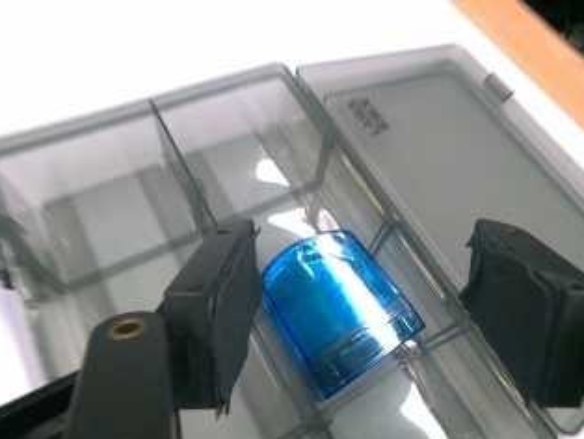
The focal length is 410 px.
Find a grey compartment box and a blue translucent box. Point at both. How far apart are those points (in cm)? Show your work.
Grey compartment box: at (391, 147), depth ≈ 23.5 cm
Blue translucent box: at (345, 317), depth ≈ 15.9 cm
Gap in the image plane ≈ 8.6 cm
Depth gap = 23.5 - 15.9 = 7.6 cm
Straight-line distance = sqrt(gap in the image plane^2 + depth gap^2) = sqrt(8.6^2 + 7.6^2) = 11.5 cm
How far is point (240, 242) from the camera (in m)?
0.09
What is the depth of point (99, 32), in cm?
24.2
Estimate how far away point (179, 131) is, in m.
0.22
